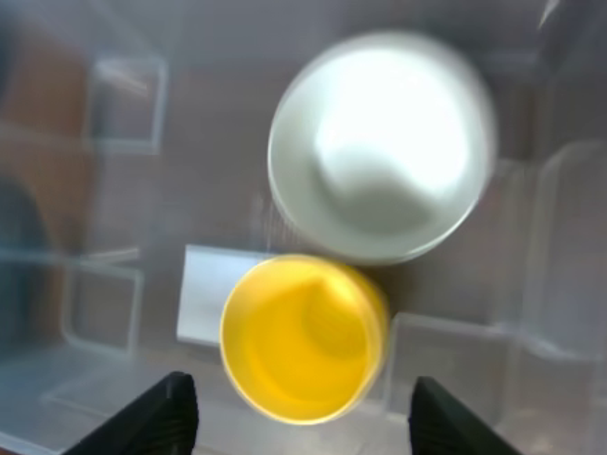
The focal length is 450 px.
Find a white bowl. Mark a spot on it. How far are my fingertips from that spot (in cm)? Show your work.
Where the fingertips would meet: at (296, 411), depth ≈ 9.5 cm
White bowl: at (382, 144), depth ≈ 25.8 cm
Forward = object depth - fingertip depth = 25.8 - 9.5 = 16.3 cm
Right of the fingertips ≈ 4.9 cm
Down from the fingertips ≈ -9.4 cm
Straight-line distance = √(forward² + right² + down²) = √(16.3² + 4.9² + (-9.4)²) = 19.4 cm
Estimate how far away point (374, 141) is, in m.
0.261
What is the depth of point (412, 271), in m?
0.299
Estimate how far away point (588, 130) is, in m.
0.270
